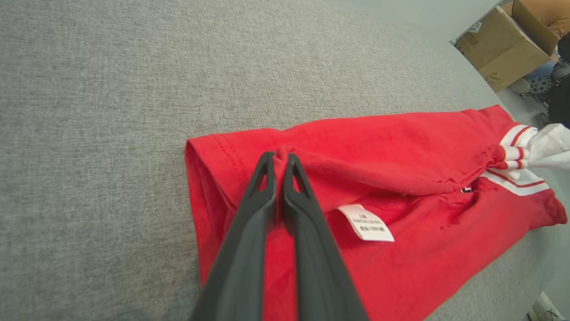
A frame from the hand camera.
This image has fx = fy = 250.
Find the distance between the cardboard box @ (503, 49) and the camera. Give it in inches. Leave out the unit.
34.3

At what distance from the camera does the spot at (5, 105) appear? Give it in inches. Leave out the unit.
3.9

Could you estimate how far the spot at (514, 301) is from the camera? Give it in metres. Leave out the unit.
0.229

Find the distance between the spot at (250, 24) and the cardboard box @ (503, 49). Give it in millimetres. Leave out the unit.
1082

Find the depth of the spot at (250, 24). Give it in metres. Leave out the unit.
0.203

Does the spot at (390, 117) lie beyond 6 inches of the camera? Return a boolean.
true

